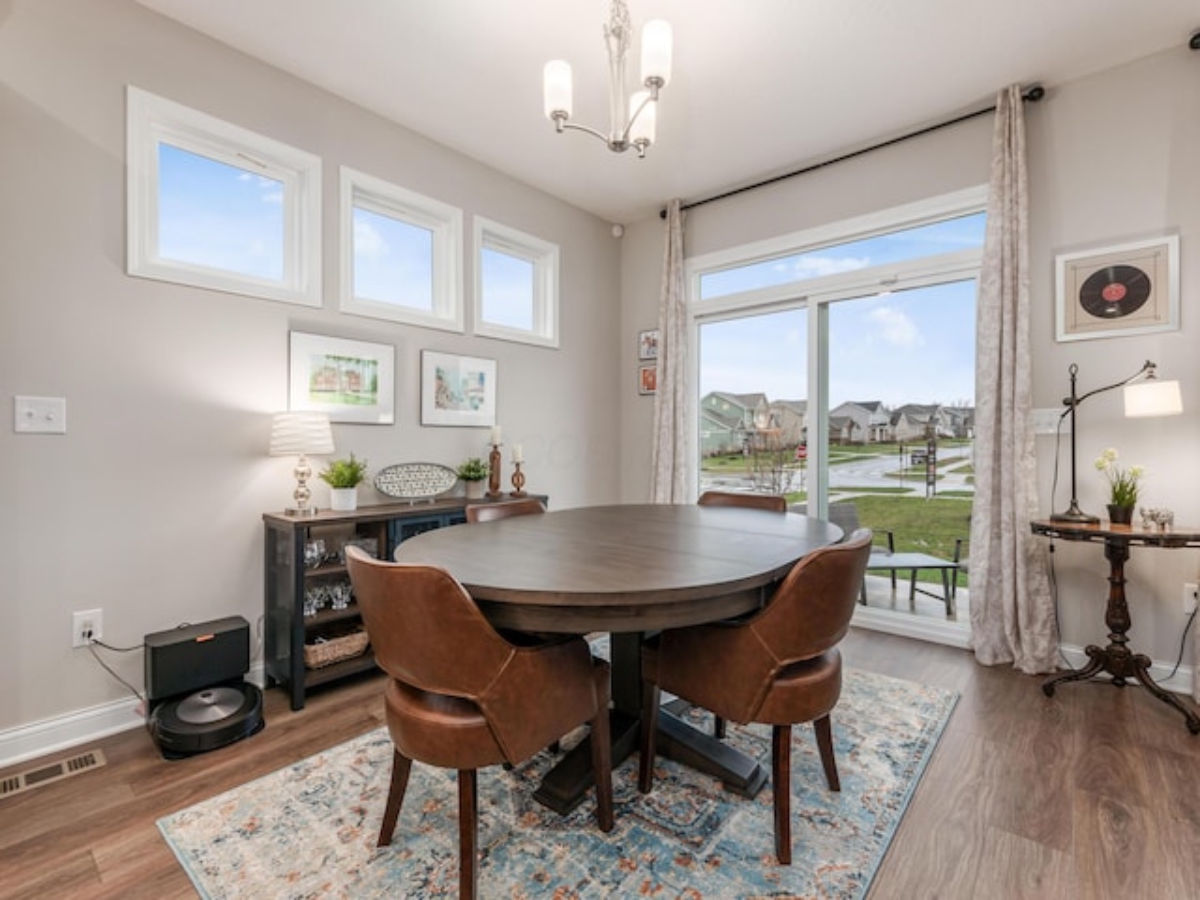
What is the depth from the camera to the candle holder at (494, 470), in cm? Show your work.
Edges: (495, 443), (494, 498)
Actual size across the line of sight ≈ 33.6 cm
Apparent size = √((495 − 494)² + (498 − 443)²) = 55 px
Focal length ≈ 560 px
Distance = focal length × actual size ÷ apparent size = 560 × 33.6 ÷ 55 = 342.1 cm
